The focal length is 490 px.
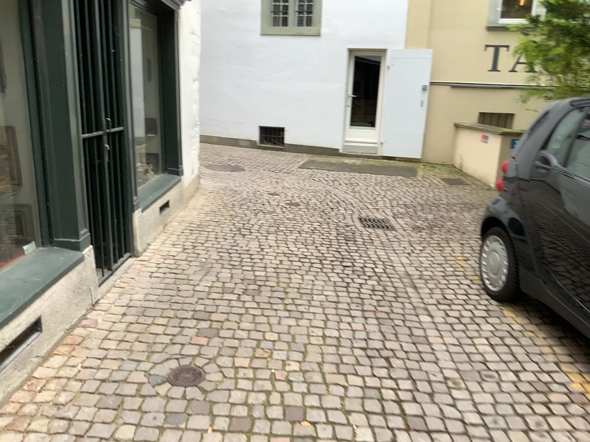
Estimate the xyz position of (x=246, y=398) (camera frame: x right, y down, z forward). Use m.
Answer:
(-0.21, 0.87, 2.42)

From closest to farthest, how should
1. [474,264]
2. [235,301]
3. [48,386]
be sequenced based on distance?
[48,386] → [235,301] → [474,264]

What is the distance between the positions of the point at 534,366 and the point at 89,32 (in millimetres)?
3385

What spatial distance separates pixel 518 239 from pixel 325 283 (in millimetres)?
1497

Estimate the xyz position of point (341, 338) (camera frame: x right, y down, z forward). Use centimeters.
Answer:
(32, 74, 312)

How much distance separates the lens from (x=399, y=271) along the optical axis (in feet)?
14.6

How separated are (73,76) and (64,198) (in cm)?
71

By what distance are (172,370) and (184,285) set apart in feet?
3.88

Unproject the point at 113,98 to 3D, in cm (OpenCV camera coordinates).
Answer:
(-125, -86, 347)

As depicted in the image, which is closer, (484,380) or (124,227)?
(484,380)

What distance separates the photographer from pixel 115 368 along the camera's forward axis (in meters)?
2.58

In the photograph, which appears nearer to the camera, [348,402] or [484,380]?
[348,402]

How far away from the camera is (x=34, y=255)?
2.88 meters

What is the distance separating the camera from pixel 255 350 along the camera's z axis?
289cm

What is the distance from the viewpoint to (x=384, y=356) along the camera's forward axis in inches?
116

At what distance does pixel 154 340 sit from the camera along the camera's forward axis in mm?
2895

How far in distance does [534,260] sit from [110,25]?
10.7 ft

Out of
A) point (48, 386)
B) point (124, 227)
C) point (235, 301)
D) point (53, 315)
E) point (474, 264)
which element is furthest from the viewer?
point (474, 264)

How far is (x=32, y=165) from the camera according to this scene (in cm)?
280

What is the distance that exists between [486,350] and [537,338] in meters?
0.43

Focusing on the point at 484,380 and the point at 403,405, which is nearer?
the point at 403,405

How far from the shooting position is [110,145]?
3533 mm

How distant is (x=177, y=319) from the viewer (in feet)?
10.4
